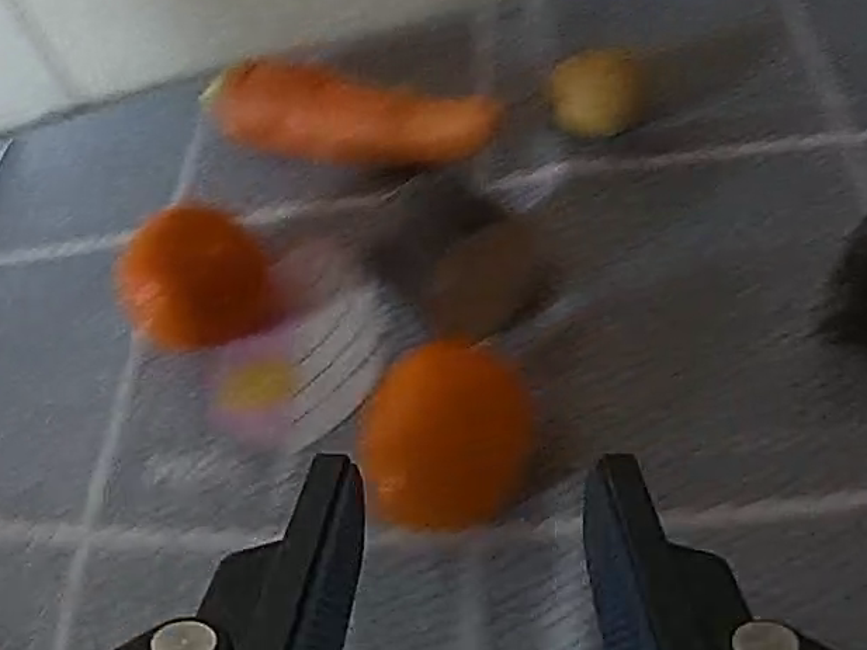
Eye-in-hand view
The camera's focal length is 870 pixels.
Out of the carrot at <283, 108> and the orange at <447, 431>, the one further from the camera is the carrot.
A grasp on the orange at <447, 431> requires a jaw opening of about 0.035 m.
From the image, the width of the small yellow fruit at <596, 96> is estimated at 0.028 m.
